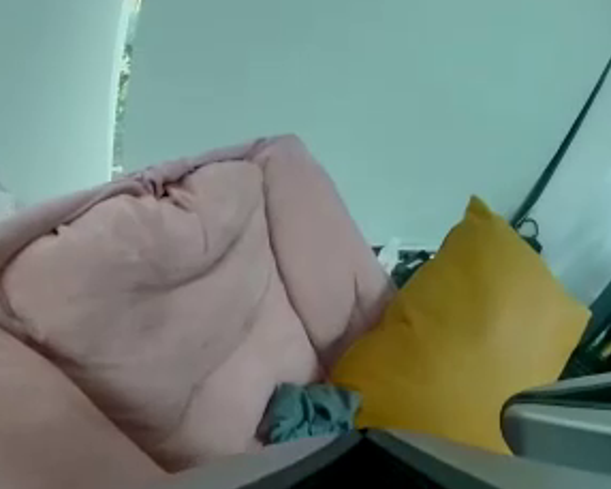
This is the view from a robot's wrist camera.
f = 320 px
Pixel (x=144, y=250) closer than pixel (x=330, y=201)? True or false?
true
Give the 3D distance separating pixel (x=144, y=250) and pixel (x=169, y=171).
roughly 127 millimeters
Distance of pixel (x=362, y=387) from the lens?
roughly 479 millimeters
